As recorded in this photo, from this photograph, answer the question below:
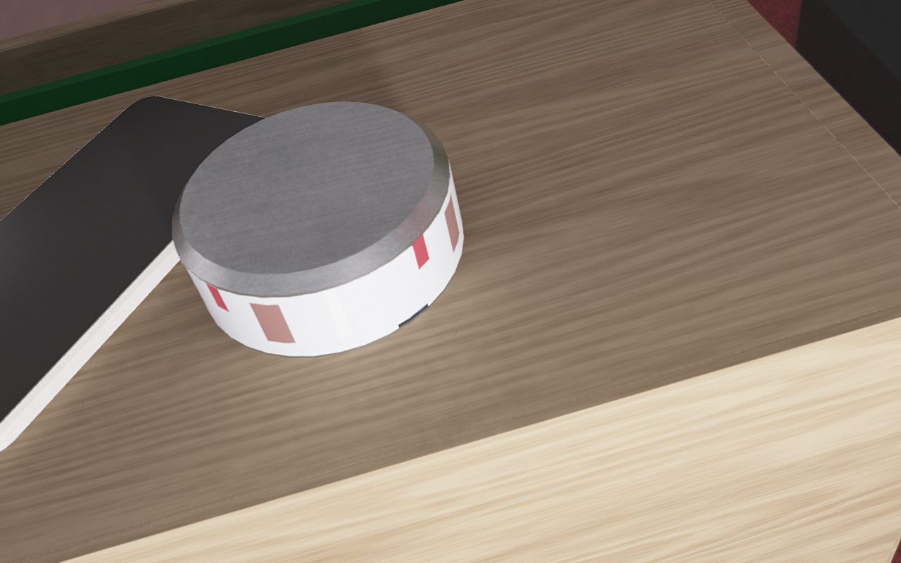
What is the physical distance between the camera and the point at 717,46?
0.334m

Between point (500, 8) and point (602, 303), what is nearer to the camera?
point (602, 303)

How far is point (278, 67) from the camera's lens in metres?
0.376

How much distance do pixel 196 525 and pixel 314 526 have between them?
3.2 cm

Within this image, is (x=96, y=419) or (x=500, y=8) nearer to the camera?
(x=96, y=419)

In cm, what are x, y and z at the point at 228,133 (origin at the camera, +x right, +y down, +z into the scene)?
(-8.3, -5.6, 33.3)

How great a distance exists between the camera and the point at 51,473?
0.248 metres

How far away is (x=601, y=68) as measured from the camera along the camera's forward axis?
33.7 cm

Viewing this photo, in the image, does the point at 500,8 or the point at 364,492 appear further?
the point at 500,8

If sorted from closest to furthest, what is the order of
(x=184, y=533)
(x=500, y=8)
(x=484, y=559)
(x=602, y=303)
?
(x=184, y=533)
(x=602, y=303)
(x=484, y=559)
(x=500, y=8)

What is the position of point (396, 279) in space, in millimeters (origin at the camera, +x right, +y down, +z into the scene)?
(-15, -1, 245)

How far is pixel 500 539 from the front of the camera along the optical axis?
0.889 feet

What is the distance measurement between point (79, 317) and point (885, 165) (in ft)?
0.838

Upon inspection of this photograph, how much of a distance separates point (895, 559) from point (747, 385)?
1.696 metres

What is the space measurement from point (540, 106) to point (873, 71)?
2283 mm

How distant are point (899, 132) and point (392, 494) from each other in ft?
7.685

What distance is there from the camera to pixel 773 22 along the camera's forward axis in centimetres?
293.2

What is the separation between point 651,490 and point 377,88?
0.610ft

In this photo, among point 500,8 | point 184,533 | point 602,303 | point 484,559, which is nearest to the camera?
point 184,533

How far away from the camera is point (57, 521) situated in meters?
0.236

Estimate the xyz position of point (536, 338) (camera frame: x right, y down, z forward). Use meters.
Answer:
(0.024, 0.016, 0.252)

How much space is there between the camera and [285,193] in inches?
10.22

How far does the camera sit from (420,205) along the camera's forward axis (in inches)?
9.72
